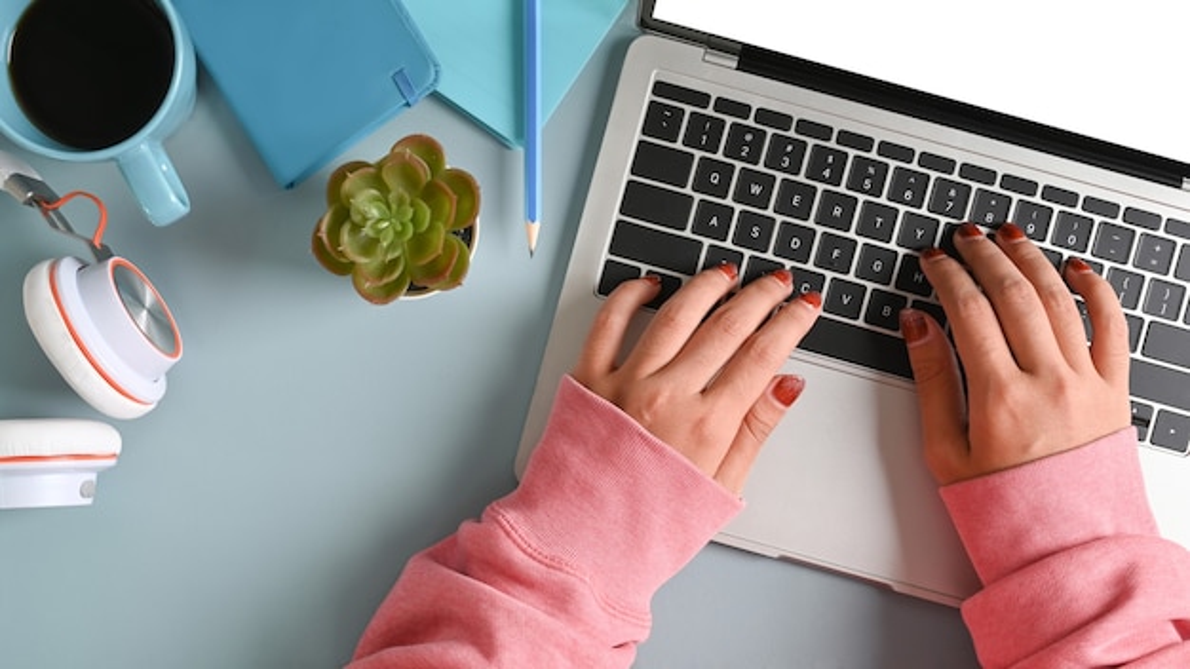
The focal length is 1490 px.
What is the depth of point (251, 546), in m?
0.687
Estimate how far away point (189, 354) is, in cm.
68.6
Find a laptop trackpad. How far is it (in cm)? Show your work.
Pixel: (854, 491)
Opposite edges: (786, 367), (949, 603)
Apparent size = √((949 - 786)² + (603 - 367)²) = 287 px
True size ≈ 13.1 cm
Depth = focal length × true size / apparent size = 1490 × 13.1 / 287 = 68.0 cm
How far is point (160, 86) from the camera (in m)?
0.645
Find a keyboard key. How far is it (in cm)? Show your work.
Pixel: (858, 346)
Opposite edges: (806, 333), (907, 362)
Apparent size = √((907 - 806)² + (362 - 333)²) = 105 px
True size ≈ 4.8 cm
Depth = focal length × true size / apparent size = 1490 × 4.8 / 105 = 68.1 cm
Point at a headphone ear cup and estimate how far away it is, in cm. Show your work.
Pixel: (86, 341)
Opposite edges: (35, 267), (141, 415)
Apparent size = √((141 - 35)² + (415 - 267)²) = 182 px
True size ≈ 7.7 cm
Depth = focal length × true size / apparent size = 1490 × 7.7 / 182 = 63.0 cm
